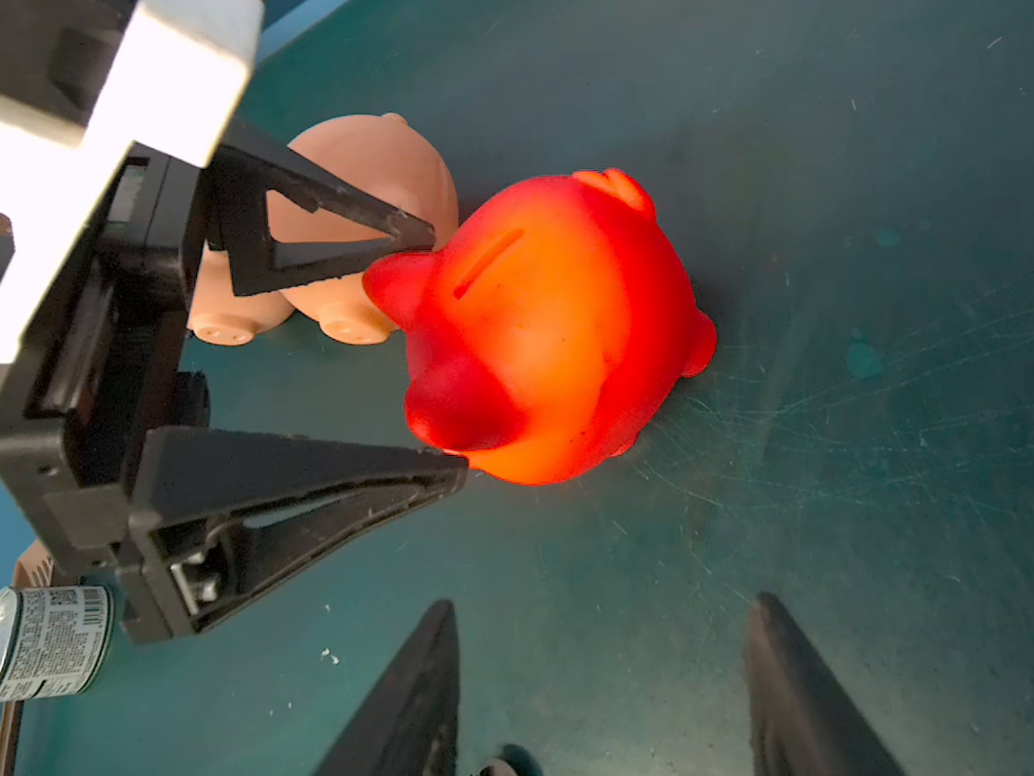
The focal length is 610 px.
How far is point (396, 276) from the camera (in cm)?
22.9
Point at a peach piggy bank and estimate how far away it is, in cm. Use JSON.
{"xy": [375, 153], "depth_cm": 32.2}
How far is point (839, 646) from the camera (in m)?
0.205
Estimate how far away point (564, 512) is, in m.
0.281
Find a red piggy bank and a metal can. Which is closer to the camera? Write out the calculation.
Red piggy bank: pixel (548, 317), depth ≈ 20.2 cm
Metal can: pixel (40, 647), depth ≈ 45.4 cm
Comparison: 20.2 < 45.4
Closer to the camera: red piggy bank
